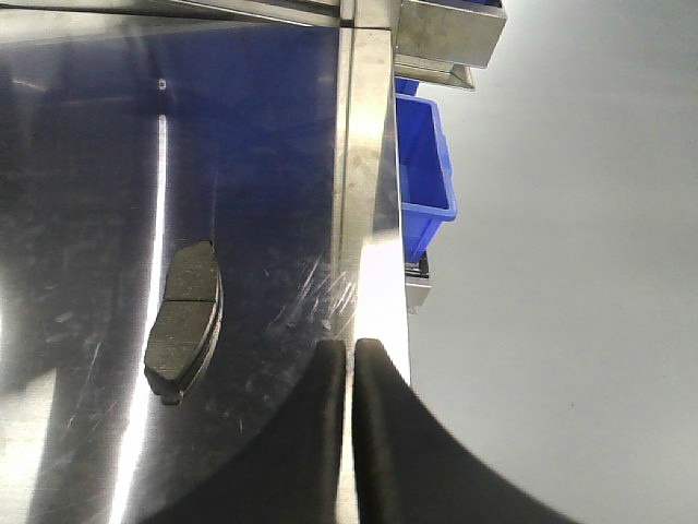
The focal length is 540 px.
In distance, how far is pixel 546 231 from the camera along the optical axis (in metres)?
1.483

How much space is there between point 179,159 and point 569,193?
4.548 ft

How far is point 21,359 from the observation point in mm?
322

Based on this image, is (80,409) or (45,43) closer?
(80,409)

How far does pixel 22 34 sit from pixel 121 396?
42.9 cm

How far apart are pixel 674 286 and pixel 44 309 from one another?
1457mm

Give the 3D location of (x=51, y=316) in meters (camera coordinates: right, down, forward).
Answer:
(-0.186, 0.046, 0.342)

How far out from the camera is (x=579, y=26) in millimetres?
2198

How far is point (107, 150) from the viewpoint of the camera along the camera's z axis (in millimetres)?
445

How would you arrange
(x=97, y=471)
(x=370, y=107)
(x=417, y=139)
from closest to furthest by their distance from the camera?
(x=97, y=471) < (x=370, y=107) < (x=417, y=139)

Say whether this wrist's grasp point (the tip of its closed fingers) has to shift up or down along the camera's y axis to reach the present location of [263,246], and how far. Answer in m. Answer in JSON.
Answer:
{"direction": "up", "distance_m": 0.028}

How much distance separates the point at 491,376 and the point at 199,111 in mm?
933

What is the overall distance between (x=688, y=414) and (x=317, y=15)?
44.46 inches

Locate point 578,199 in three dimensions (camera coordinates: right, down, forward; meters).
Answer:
(0.666, -0.128, 1.574)

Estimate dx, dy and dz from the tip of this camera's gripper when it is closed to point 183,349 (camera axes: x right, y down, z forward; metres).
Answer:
(-0.097, 0.033, 0.198)

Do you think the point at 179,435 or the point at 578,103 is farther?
the point at 578,103

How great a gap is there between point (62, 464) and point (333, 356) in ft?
0.829

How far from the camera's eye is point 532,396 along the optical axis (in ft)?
3.837

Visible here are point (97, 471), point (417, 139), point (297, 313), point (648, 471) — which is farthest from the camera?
point (417, 139)

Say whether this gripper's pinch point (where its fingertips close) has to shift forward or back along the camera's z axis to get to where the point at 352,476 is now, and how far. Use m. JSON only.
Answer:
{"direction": "forward", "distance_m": 0.175}

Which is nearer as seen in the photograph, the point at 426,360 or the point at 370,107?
the point at 370,107

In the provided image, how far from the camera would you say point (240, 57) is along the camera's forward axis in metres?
0.546

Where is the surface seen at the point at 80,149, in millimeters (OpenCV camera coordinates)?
(-218, -77, 444)

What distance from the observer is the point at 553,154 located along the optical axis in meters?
1.692

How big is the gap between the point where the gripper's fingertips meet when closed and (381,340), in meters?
0.227

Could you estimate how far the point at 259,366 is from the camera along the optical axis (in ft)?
1.083

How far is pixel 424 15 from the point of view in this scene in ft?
2.067
